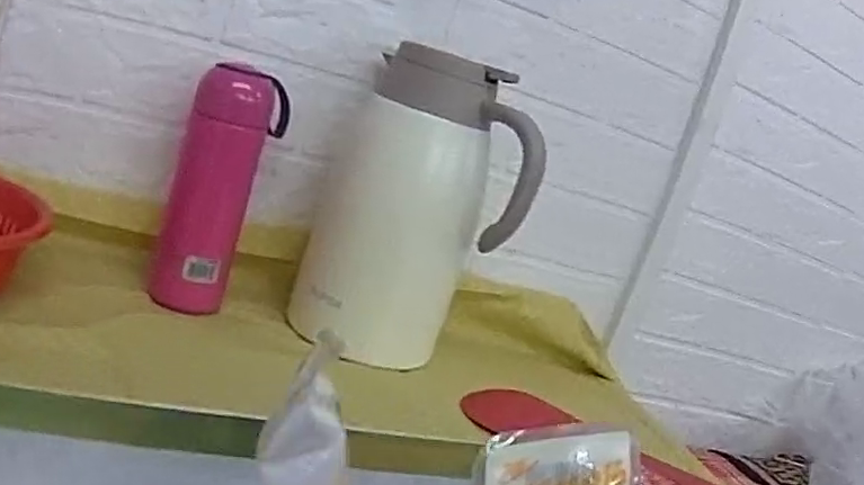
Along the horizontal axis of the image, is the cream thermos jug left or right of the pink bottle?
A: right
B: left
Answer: A: right
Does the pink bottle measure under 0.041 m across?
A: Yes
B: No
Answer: B: No
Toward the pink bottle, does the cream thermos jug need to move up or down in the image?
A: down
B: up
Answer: B: up
